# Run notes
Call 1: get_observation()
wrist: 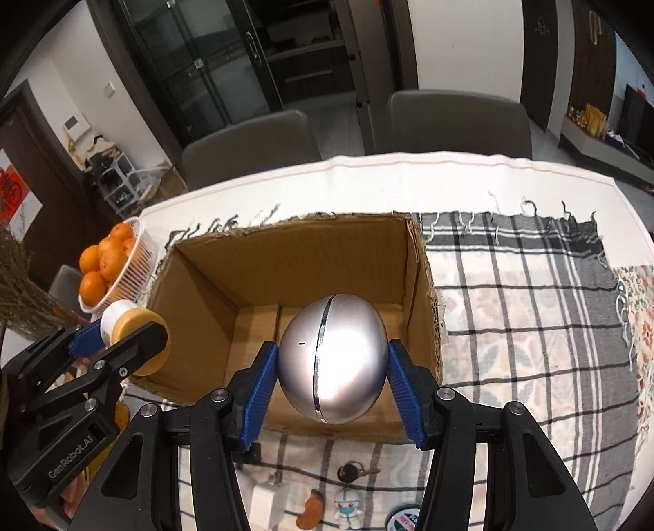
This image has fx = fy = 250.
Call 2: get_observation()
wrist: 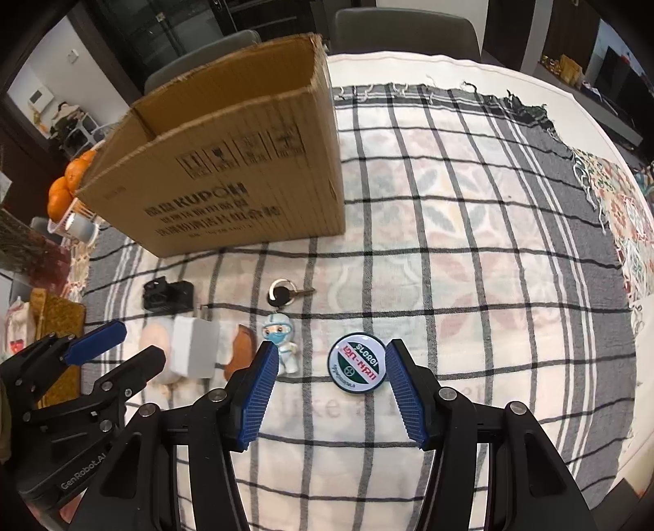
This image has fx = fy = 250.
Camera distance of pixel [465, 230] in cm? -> 22.5cm
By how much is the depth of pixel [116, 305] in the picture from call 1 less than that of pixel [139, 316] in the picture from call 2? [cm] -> 13.6cm
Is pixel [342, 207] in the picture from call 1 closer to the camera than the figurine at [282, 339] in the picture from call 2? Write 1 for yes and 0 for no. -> 0
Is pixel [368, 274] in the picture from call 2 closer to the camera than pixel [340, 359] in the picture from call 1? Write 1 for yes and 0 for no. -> 0
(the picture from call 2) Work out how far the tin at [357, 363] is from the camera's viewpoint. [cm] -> 18.5cm
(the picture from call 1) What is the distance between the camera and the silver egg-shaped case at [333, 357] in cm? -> 9.9cm
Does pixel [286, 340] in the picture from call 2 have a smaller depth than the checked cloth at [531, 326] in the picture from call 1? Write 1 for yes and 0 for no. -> 1
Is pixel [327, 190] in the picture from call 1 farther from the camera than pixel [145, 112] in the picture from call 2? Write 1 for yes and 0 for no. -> 1
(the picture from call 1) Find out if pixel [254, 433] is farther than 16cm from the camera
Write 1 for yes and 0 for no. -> 0
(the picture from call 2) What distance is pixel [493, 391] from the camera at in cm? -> 17.5cm
